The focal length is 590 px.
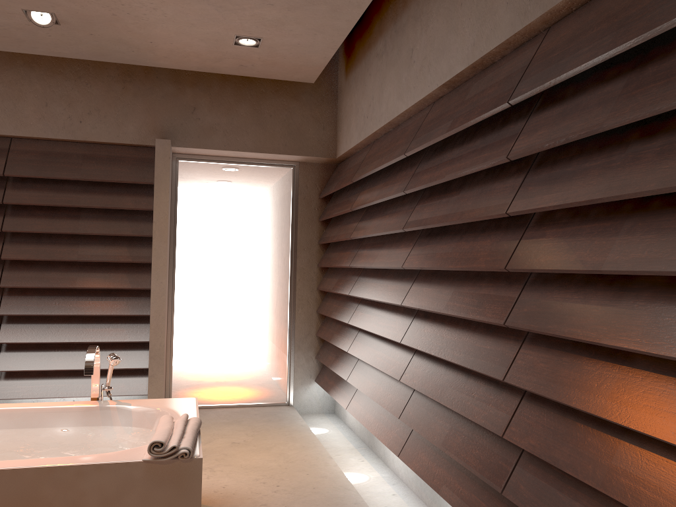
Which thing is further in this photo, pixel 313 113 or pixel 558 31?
pixel 313 113

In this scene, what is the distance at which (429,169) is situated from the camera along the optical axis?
9.05 feet

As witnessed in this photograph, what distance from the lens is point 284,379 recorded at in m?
4.79

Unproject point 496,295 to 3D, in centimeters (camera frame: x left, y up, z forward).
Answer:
(-58, -15, 214)

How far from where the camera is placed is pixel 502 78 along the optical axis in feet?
7.22

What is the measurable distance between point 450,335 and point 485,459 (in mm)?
542

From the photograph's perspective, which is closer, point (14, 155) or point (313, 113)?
point (14, 155)

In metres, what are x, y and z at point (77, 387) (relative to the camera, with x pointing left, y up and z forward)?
(1.82, -0.94, 4.09)

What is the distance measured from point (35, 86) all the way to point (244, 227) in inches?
70.2

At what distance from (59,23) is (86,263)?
64.1 inches

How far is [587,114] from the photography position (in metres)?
1.65

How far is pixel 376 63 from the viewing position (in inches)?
146

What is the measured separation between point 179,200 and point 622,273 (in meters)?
3.73

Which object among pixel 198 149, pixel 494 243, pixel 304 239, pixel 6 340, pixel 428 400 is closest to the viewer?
pixel 494 243

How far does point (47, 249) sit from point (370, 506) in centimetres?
277

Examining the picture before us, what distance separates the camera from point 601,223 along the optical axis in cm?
164

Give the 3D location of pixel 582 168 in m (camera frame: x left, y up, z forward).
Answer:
(-0.71, 0.25, 1.71)

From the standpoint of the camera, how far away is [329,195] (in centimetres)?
488

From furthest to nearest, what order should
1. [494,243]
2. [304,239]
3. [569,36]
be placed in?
[304,239] → [494,243] → [569,36]

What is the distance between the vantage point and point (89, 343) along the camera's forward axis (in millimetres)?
4172

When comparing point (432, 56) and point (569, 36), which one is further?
point (432, 56)

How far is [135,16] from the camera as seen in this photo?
128 inches

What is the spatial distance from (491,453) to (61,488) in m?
1.45
